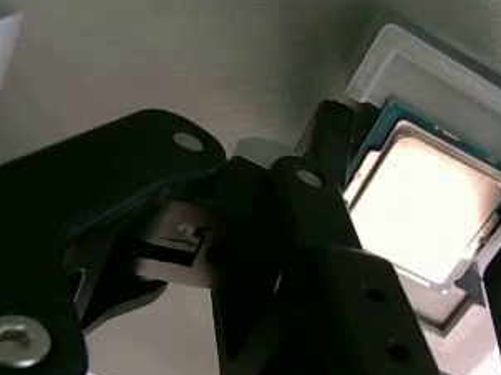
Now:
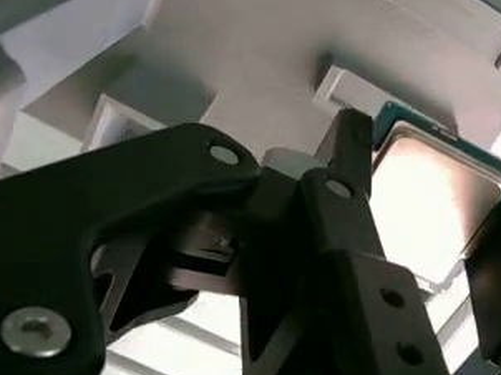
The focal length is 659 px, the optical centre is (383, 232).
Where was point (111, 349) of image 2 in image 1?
out of view
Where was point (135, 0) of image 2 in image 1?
out of view
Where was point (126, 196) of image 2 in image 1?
on the gripper
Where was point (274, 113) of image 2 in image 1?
hidden
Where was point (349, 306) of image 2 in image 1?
on the gripper
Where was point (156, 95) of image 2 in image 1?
out of view
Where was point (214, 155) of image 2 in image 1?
on the gripper
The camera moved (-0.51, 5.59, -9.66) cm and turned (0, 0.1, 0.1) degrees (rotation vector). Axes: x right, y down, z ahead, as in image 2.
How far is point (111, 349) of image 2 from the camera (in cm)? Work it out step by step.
Match in image 1: out of view, so can't triangulate
Depth ≈ 34.3 cm
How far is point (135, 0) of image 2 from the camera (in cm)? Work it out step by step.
Match in image 1: out of view, so can't triangulate
Depth ≈ 22.2 cm
